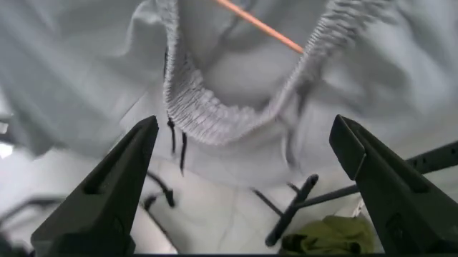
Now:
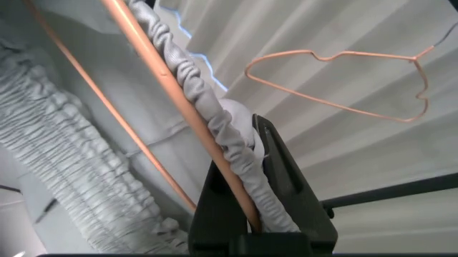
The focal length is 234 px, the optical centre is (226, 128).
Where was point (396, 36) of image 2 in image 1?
out of view
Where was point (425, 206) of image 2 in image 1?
out of view
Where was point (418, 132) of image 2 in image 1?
out of view
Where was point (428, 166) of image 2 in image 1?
out of view
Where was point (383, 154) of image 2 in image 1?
out of view
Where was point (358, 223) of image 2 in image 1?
out of view
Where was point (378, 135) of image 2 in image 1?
out of view
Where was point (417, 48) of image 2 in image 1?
out of view
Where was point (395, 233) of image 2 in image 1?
out of view
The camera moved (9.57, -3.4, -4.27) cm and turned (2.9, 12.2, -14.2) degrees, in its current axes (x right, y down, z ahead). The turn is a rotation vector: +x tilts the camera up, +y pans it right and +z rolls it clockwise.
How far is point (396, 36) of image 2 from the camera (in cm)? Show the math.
Same point in image 1: out of view, so can't triangulate
Depth by eye ≈ 80.3 cm
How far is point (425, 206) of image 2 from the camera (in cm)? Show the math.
Same point in image 1: out of view, so can't triangulate
Depth by eye ≈ 92.0 cm
